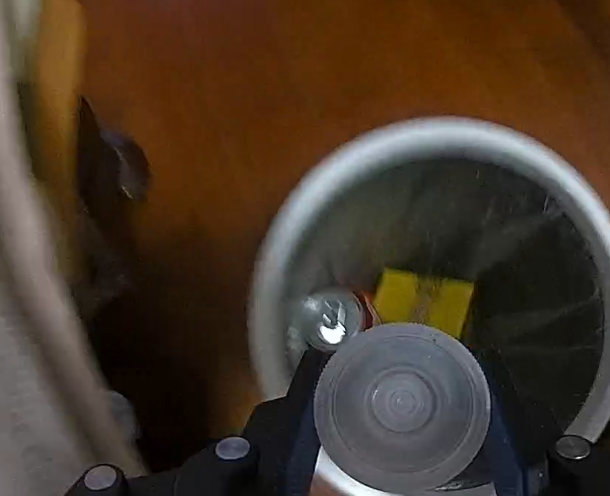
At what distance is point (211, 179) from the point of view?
0.562 metres

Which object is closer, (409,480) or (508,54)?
(409,480)

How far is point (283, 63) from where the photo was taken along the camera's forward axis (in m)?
0.596

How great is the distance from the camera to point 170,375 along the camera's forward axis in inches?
20.29

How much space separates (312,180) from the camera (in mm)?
269

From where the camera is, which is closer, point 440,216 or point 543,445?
point 543,445

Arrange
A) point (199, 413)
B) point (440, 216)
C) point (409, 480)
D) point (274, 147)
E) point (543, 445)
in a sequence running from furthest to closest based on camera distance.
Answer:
point (274, 147), point (199, 413), point (440, 216), point (409, 480), point (543, 445)

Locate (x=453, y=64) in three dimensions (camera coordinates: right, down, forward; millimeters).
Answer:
(206, -267, 596)

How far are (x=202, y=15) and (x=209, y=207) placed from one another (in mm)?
305

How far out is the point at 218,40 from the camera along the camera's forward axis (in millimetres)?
604

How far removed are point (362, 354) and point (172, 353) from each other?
462 mm

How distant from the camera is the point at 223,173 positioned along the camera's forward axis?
1.851ft

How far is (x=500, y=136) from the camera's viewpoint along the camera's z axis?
0.892 ft

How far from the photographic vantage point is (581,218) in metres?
0.269

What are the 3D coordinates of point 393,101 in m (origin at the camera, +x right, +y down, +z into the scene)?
(0.114, -0.197, 0.583)

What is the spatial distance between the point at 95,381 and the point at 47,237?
0.076 metres

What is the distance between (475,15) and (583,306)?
536 millimetres

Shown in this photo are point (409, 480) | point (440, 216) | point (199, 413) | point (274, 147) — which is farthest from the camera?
point (274, 147)

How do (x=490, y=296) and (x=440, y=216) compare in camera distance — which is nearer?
(x=440, y=216)

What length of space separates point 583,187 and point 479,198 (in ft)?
0.281

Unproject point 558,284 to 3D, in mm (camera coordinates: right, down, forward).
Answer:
(195, 29, 314)

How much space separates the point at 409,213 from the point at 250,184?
25.3cm

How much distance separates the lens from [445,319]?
440mm
